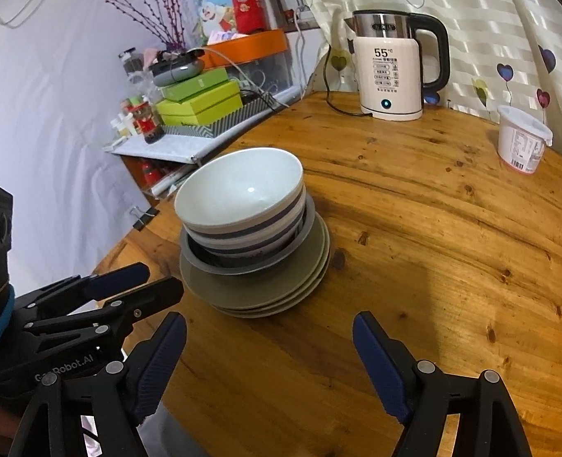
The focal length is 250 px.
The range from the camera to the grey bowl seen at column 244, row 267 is 190 mm.
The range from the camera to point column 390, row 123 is 447 mm.
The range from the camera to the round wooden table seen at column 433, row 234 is 246 mm.
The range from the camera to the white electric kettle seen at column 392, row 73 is 386 mm.
